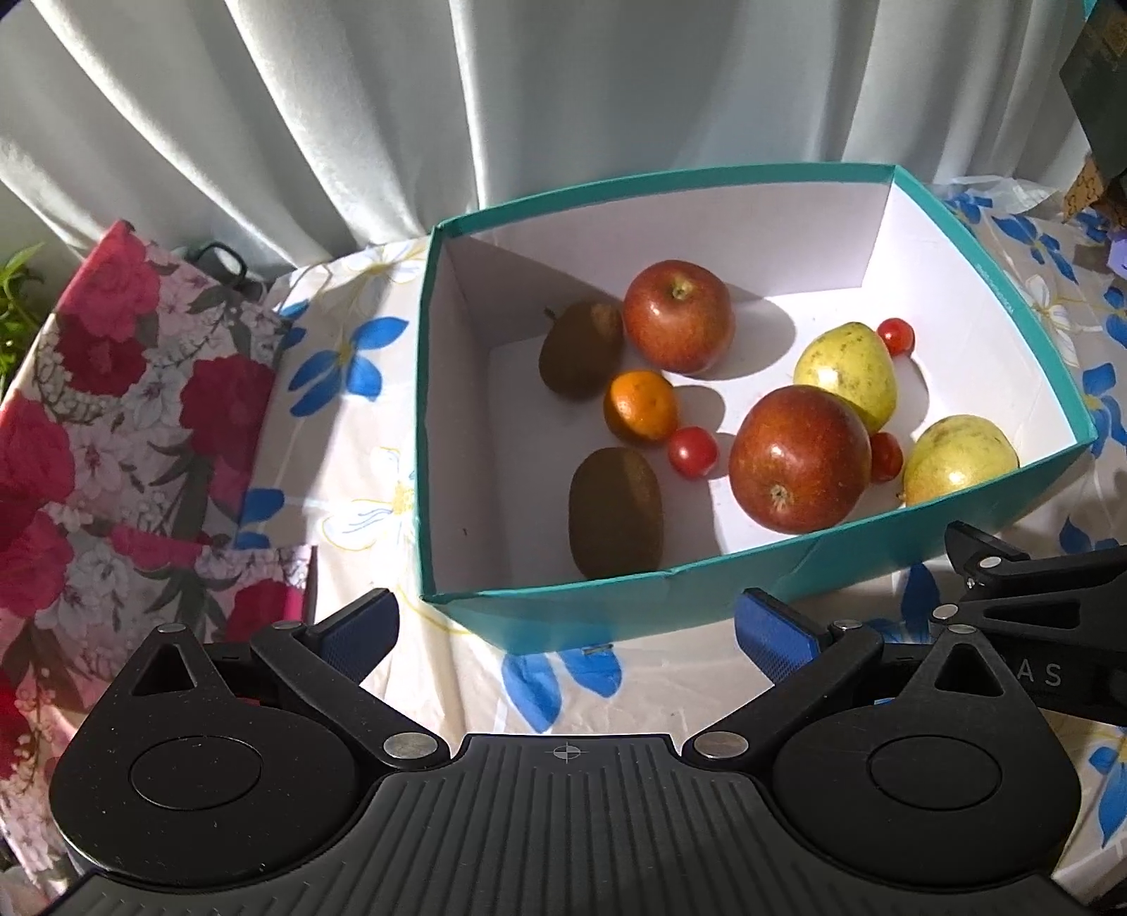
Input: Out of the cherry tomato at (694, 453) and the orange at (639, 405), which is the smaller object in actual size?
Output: The cherry tomato
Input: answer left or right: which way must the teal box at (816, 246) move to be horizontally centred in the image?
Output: Left
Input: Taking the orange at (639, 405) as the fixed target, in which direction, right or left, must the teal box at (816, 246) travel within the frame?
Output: Left
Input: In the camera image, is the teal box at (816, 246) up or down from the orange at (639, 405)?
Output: Up
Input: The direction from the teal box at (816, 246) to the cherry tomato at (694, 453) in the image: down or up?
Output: Down
